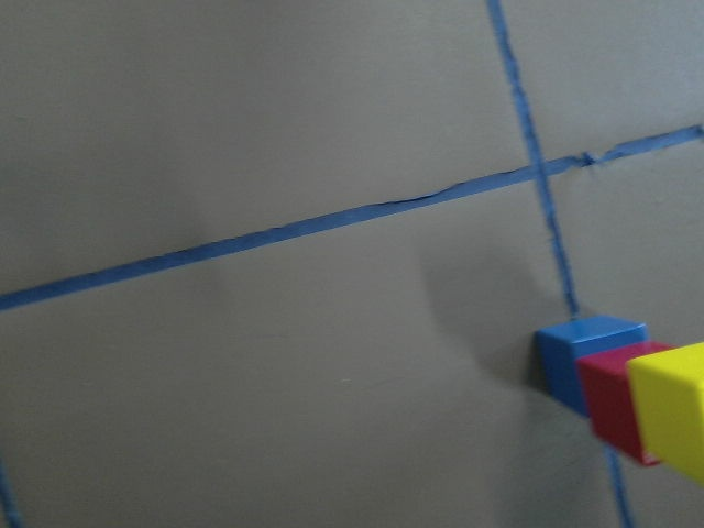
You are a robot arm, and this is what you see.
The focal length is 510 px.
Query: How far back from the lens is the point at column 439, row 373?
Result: Approximately 34.8 cm.
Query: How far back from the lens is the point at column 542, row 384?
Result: Approximately 35.4 cm.
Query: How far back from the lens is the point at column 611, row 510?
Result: Approximately 35.9 cm.
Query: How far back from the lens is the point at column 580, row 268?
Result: Approximately 35.5 cm.
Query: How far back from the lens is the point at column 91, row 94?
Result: Approximately 32.6 cm.
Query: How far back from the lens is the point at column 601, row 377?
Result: Approximately 28.3 cm.
